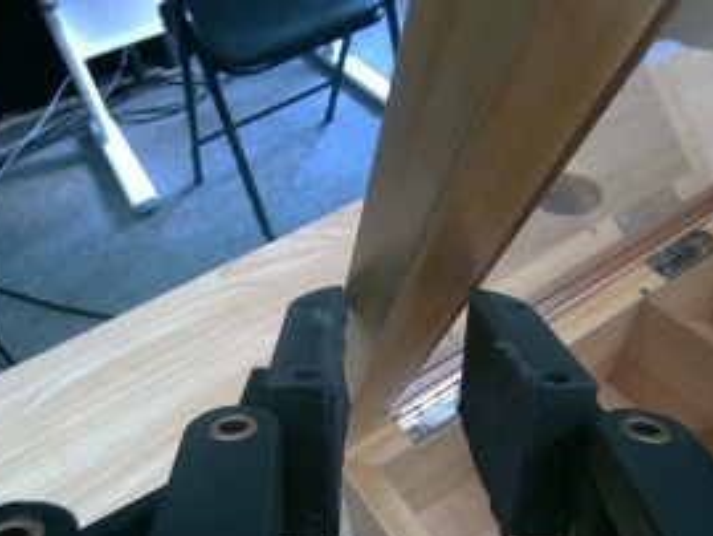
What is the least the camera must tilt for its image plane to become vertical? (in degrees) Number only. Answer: 44
